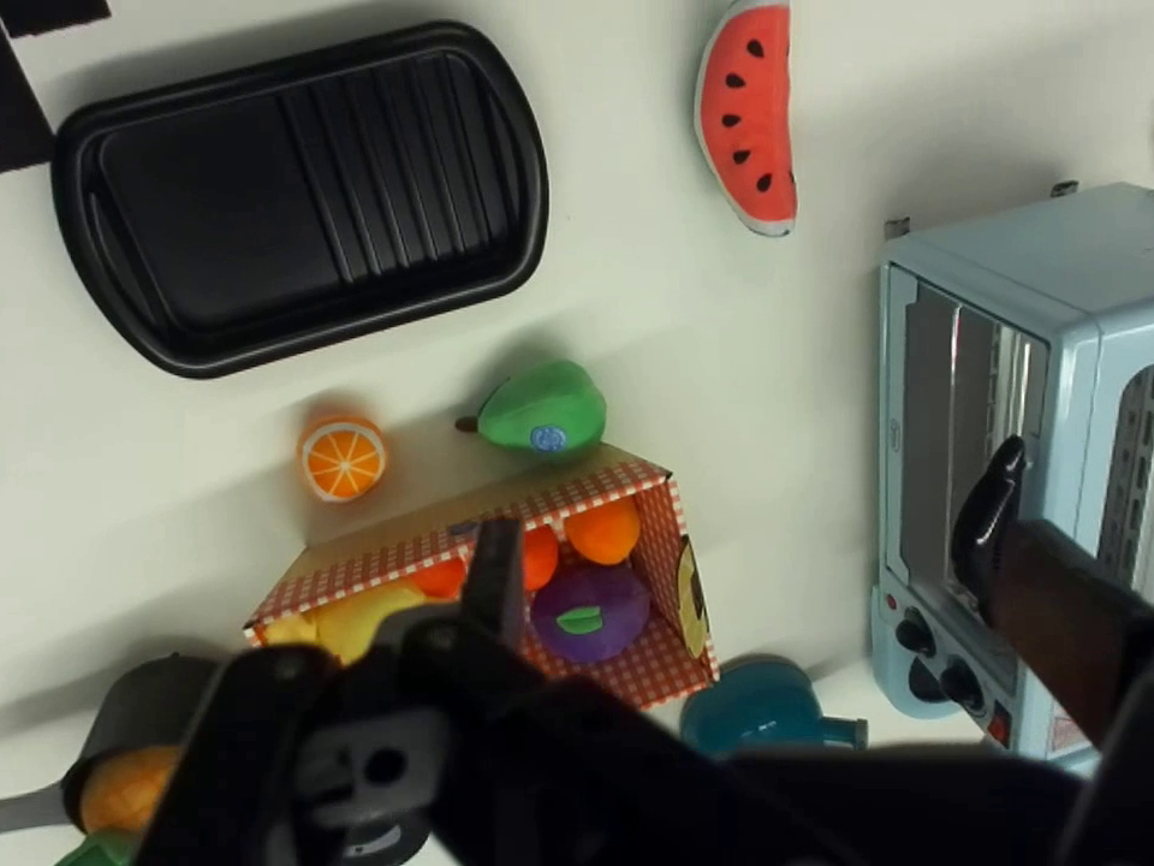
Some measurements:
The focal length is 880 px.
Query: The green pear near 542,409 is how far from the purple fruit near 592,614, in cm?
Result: 15.5 centimeters
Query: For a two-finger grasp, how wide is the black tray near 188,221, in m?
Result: 0.153 meters
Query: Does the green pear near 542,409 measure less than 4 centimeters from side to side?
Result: no
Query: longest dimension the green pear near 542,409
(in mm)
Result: 83 millimeters
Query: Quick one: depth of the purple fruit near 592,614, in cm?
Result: 60.5 centimeters
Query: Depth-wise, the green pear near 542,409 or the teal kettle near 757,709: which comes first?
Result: the green pear
